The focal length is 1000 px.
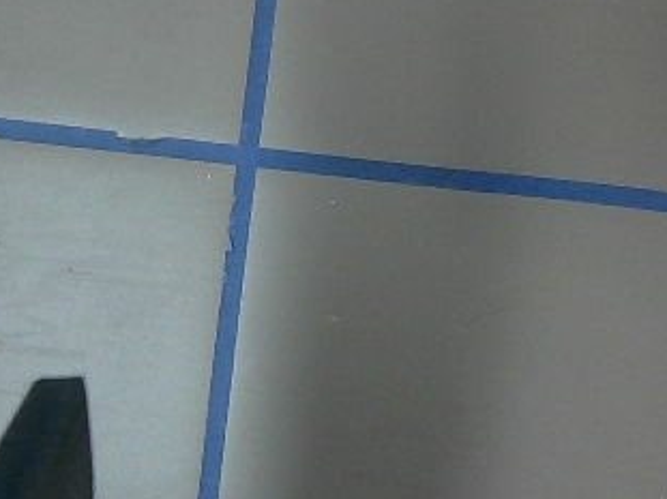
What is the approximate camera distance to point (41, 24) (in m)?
0.465

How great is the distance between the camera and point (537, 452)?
500mm

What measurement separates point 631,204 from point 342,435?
17.9 centimetres

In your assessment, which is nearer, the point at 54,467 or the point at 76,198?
the point at 54,467

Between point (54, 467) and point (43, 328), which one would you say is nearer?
point (54, 467)

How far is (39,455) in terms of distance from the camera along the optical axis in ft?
0.403

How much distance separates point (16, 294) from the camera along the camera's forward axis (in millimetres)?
482

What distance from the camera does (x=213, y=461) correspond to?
1.627ft

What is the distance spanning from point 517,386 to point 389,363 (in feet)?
0.208

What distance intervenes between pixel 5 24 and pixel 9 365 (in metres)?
0.163

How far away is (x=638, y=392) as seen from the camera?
49.7cm

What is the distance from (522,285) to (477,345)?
0.036 m

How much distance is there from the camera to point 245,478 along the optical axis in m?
0.497

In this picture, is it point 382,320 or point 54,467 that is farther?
point 382,320

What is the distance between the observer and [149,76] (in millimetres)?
470

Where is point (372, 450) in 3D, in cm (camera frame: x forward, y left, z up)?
(49.7, -1.9, -9.7)

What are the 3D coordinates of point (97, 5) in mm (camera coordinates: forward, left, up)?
(465, 112, 116)

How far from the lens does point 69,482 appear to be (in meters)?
0.136

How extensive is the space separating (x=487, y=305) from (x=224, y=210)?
0.442 ft

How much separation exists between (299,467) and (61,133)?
198 mm

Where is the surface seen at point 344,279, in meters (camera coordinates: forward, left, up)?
(0.486, -0.005, -0.014)
